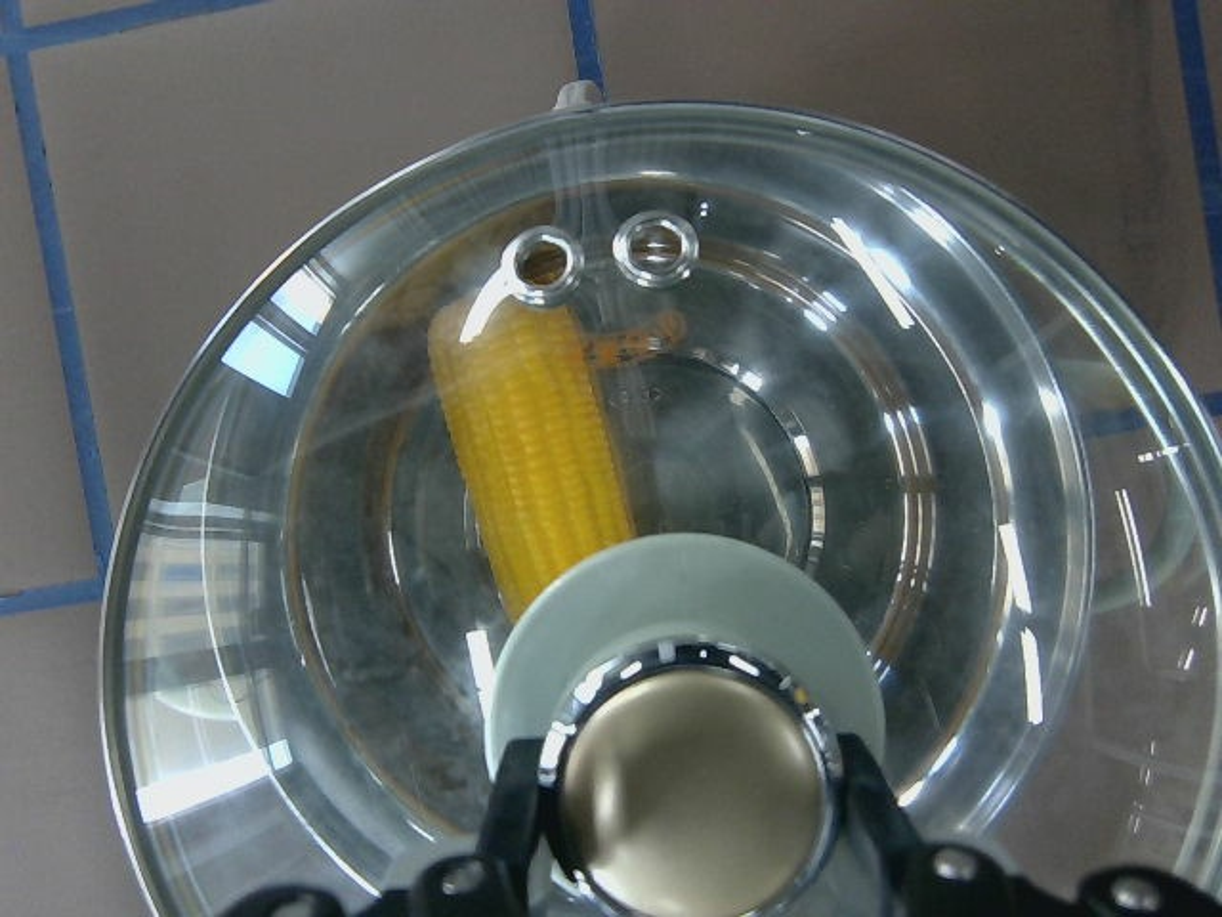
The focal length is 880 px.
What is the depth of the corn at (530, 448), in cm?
26.8
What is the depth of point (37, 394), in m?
0.379
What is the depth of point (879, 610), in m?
0.275
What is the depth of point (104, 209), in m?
0.375
